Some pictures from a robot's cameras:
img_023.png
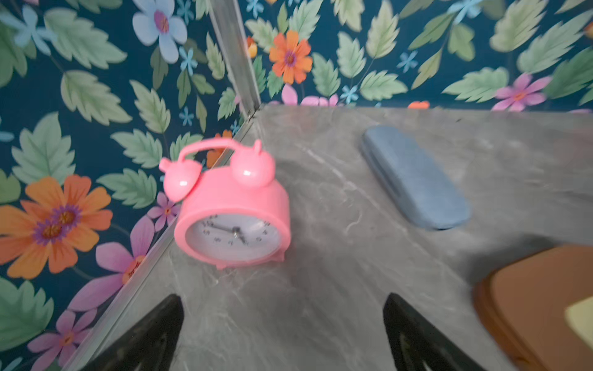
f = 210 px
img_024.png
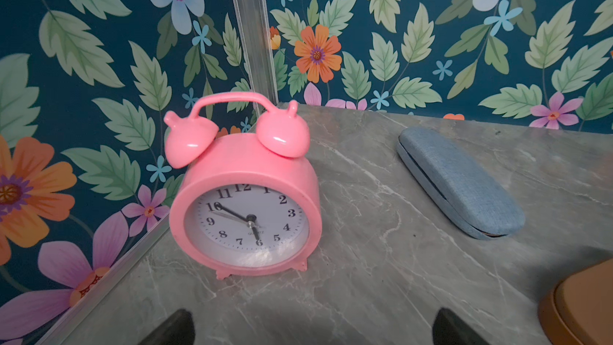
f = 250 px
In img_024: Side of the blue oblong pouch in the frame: right.
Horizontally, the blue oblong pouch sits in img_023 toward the right.
